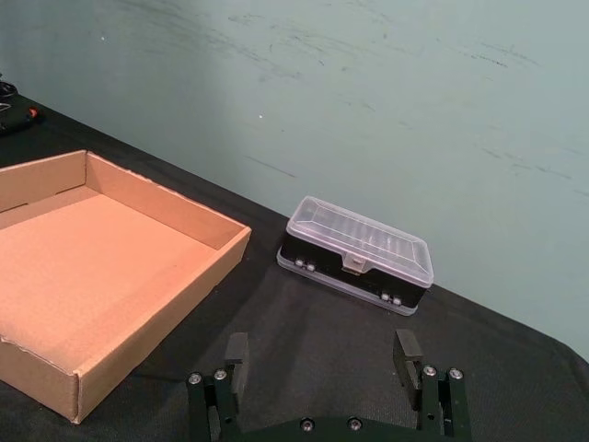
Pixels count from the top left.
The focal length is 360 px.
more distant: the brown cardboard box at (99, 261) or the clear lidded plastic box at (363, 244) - the clear lidded plastic box
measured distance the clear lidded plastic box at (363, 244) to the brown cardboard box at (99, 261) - 24.7 cm
